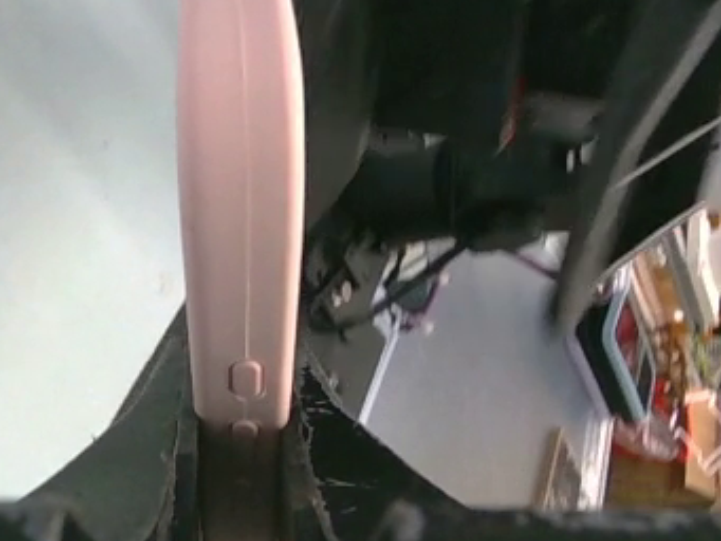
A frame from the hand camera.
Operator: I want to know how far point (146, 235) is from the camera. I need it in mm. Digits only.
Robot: 392
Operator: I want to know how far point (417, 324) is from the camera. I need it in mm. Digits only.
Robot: 615
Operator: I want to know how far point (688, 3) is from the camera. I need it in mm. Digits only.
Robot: 185
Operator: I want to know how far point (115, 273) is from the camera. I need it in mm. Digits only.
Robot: 370
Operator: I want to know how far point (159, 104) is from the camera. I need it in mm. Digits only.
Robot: 410
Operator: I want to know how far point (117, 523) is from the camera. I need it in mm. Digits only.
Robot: 69
